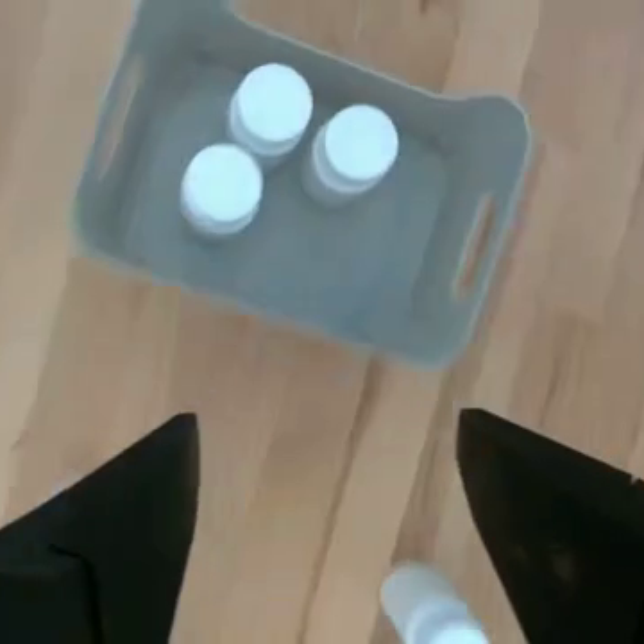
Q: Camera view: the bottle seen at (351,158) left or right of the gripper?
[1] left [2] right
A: 2
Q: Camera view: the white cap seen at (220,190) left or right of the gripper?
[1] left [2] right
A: 1
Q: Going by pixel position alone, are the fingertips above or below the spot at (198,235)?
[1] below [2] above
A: 1
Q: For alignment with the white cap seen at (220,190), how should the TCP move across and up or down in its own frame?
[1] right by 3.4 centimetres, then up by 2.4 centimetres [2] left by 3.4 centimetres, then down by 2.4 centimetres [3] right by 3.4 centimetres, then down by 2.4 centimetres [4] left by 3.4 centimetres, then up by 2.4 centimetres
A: 4
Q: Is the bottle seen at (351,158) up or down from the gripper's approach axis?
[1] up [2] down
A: 1
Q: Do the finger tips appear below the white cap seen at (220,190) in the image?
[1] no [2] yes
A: 2
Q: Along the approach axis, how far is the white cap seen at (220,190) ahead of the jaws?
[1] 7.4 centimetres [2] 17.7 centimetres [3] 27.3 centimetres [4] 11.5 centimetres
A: 2
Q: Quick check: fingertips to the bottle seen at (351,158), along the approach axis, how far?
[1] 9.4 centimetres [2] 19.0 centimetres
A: 2
